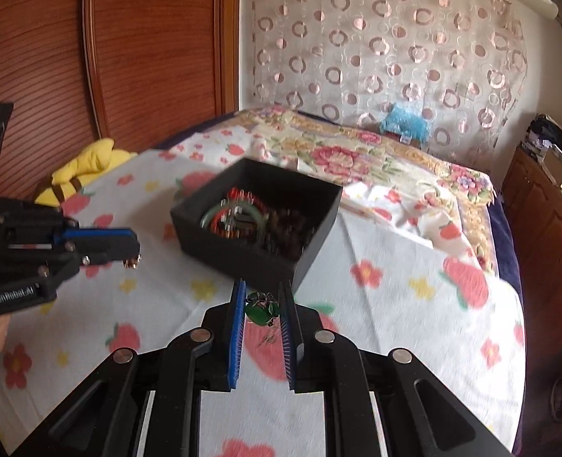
In this image, the depth of the spot at pixel (232,192) is roughly 0.280 m.
Straight-line distance, the spot at pixel (311,285) to the spot at pixel (291,143): 0.999 m.
Relative to the camera, the spot at pixel (311,285) sits at a depth of 0.234 m.
